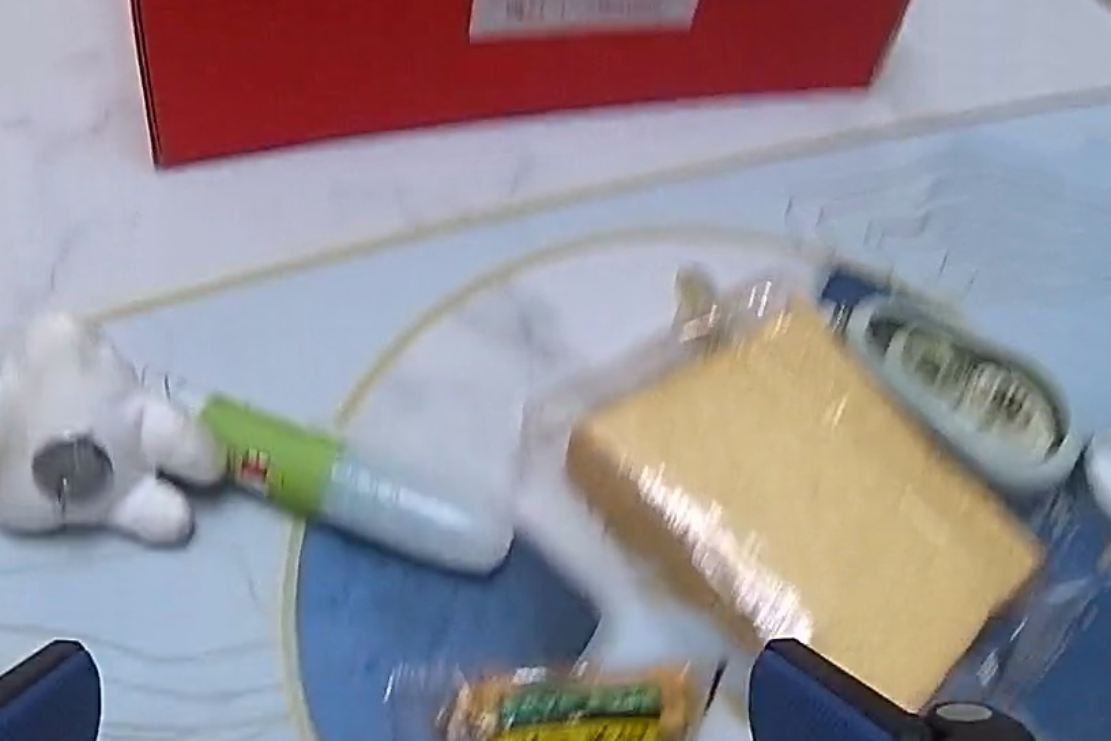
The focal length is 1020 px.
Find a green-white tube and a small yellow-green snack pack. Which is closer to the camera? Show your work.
Green-white tube: at (350, 481), depth ≈ 23.5 cm
Small yellow-green snack pack: at (564, 715), depth ≈ 20.3 cm
Compare the depths: 20.3 < 23.5
Closer to the camera: small yellow-green snack pack
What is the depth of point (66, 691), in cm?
12.3
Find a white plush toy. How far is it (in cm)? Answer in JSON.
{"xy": [78, 440], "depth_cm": 22.0}
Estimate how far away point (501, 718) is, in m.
0.203
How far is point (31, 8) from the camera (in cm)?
38.0
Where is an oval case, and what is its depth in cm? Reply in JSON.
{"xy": [963, 392], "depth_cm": 26.9}
